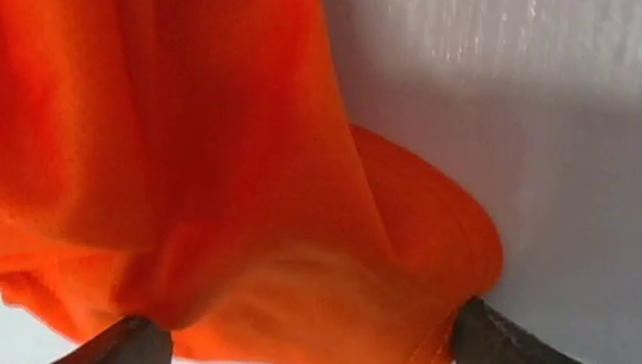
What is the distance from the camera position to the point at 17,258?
140 millimetres

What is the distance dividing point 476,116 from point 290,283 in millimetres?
51

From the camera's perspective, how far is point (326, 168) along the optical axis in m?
0.122

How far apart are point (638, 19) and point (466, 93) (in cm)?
3.4

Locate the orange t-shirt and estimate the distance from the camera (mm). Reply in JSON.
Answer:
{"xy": [128, 90], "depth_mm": 113}

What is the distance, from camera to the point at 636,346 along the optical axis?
0.431 ft

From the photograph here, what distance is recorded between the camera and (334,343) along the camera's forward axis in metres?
0.145

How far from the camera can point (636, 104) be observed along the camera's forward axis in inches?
4.75

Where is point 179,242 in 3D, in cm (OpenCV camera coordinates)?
(-2.7, 1.2, 12.6)

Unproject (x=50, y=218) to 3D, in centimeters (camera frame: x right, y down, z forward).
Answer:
(-4.3, 0.6, 10.5)

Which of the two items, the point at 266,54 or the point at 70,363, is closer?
the point at 70,363

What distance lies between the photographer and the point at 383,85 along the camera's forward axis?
0.484ft

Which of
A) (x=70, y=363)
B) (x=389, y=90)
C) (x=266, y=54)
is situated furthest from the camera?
(x=389, y=90)

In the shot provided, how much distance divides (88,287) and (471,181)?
0.082 metres

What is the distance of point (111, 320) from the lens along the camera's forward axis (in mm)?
134

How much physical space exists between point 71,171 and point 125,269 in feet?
0.092

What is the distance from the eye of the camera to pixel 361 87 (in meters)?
0.151
